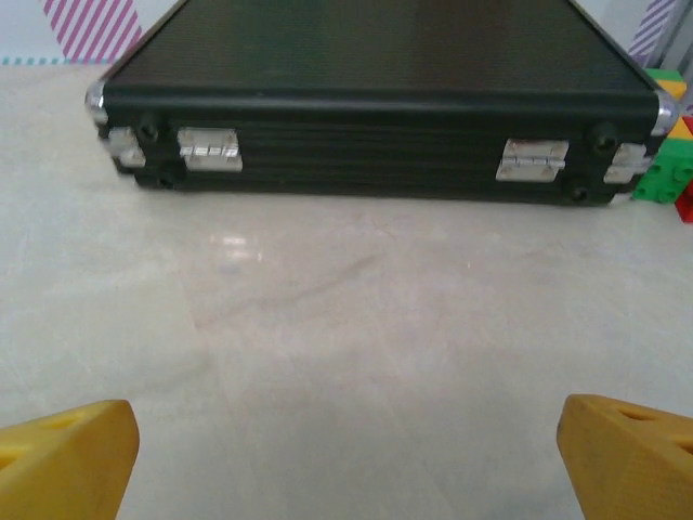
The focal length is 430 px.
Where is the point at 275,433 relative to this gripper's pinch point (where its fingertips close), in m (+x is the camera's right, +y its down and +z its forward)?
(-0.027, 0.031, 0.070)

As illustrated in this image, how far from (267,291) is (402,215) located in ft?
0.298

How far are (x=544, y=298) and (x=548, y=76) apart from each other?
114mm

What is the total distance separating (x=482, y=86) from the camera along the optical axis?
0.211 m

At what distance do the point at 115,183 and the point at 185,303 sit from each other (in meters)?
0.117

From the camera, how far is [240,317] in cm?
19.9

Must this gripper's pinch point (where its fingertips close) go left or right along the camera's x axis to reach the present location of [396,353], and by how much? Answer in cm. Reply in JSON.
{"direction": "right", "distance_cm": 2.3}

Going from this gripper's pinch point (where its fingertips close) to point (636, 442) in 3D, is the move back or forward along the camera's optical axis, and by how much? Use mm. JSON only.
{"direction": "back", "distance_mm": 23}

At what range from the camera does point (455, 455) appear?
15.7 cm

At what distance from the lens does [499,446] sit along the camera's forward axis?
0.521 feet

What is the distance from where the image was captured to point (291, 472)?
0.502 feet

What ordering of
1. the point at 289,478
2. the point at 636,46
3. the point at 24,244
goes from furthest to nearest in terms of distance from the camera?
1. the point at 636,46
2. the point at 24,244
3. the point at 289,478

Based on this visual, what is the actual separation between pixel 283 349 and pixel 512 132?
0.502 ft

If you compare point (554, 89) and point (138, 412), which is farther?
point (554, 89)

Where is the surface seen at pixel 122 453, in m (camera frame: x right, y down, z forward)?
(-0.046, 0.040, 0.088)

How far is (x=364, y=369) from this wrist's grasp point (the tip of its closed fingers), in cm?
8.9

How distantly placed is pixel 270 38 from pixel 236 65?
0.136ft

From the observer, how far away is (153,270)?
219 mm

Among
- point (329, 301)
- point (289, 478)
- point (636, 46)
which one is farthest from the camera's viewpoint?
point (636, 46)

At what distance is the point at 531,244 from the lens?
0.757 feet

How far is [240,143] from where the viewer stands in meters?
0.224

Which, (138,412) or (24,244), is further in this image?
(24,244)

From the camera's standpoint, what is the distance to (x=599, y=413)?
8.0cm

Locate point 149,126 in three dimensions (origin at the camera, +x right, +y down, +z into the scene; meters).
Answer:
(-0.097, -0.069, 0.215)

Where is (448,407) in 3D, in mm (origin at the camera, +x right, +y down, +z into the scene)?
(43, 58, 169)
